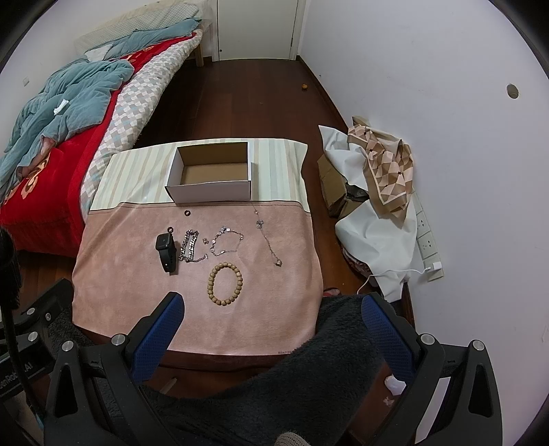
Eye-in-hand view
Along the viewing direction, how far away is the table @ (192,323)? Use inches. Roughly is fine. Approximately 14 inches.
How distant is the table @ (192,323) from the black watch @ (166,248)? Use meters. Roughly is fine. Best guess: 0.15 meters.
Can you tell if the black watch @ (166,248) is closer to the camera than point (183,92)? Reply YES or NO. YES
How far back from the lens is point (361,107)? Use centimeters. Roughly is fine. Maybe 98 centimeters.
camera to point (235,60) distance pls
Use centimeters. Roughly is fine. Maybe 172 centimeters.
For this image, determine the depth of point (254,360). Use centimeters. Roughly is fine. Roughly 34 centimeters from the viewpoint.
